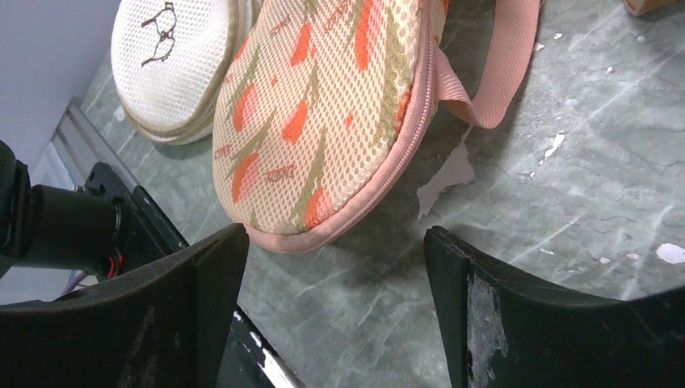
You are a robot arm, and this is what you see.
Question: What's the depth of point (246, 240) in this frame? Round it.
Answer: approx. 0.15 m

Question: I'm trying to figure out if point (573, 53) or point (537, 311) is closer to the camera. Which?
Answer: point (537, 311)

Question: Which one is closer up, point (36, 73) or point (378, 124)?
Answer: point (378, 124)

Question: Range to point (264, 95)? Round it.
Answer: approx. 0.20 m

Question: What's the z-distance of point (453, 335) from the camera? Round it.
Answer: approx. 0.11 m

